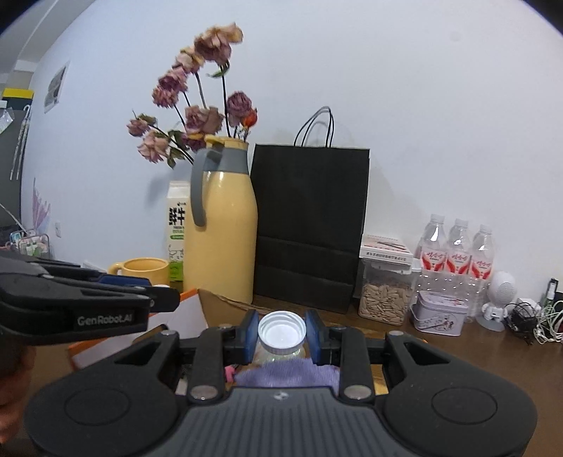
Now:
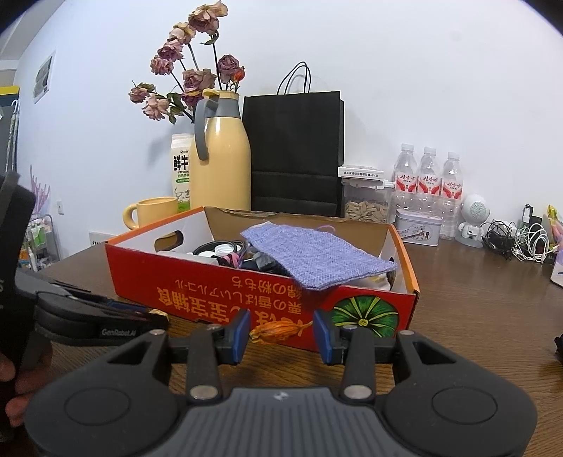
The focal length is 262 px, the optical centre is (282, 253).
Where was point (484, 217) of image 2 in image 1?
[510, 298]
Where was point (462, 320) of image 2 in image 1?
hidden
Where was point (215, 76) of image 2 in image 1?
[222, 117]
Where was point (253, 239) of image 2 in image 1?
hidden
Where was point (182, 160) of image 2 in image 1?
[178, 214]
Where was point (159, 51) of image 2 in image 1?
[160, 80]
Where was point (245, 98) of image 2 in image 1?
[256, 147]
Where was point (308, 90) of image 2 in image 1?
[330, 142]
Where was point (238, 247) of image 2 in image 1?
hidden
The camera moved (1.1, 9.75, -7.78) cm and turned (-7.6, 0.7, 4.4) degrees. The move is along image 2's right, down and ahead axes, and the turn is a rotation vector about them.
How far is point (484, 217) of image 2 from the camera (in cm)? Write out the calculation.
Same point in image 1: (510, 298)
Lens distortion: too large to triangulate
Depth by eye: about 51.1 cm
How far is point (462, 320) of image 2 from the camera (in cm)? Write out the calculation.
Same point in image 1: hidden, so can't triangulate
Depth by eye: about 25.1 cm
